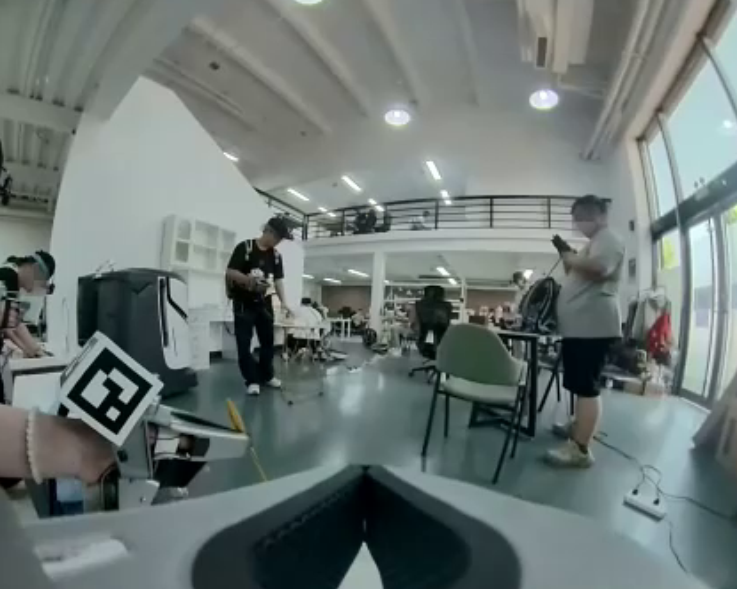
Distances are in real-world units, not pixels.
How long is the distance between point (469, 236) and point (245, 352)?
5.042 metres

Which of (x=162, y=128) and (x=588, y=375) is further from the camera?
(x=162, y=128)

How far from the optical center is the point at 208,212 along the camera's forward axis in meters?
3.463

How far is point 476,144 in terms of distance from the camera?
5.812 metres

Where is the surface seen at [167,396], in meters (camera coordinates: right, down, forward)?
(-1.759, 0.838, 1.896)

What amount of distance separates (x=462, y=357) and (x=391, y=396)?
1.521 metres

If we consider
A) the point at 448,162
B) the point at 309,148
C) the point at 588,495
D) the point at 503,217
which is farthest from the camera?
the point at 309,148

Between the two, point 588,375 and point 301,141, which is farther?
point 301,141

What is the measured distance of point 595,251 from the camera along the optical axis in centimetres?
127.3

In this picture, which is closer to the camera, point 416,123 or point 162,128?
point 162,128

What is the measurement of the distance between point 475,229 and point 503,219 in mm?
676

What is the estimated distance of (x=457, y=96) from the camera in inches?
217.46

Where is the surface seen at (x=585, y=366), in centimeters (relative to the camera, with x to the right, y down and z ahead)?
(130.0, 39.2, 130.1)

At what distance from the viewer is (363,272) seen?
673.3cm

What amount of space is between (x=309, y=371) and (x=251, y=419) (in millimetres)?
1627

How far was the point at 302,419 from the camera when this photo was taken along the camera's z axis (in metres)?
1.829

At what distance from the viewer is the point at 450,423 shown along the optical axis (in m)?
1.887

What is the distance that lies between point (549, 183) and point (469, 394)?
6.017 m

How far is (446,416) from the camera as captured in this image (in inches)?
64.79

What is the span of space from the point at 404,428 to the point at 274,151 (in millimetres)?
8298

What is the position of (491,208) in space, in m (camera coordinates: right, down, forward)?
(2.715, -1.977, 5.654)

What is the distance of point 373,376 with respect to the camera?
3328 mm

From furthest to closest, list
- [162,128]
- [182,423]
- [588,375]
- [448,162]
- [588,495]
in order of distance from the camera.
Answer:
[448,162]
[162,128]
[588,375]
[588,495]
[182,423]
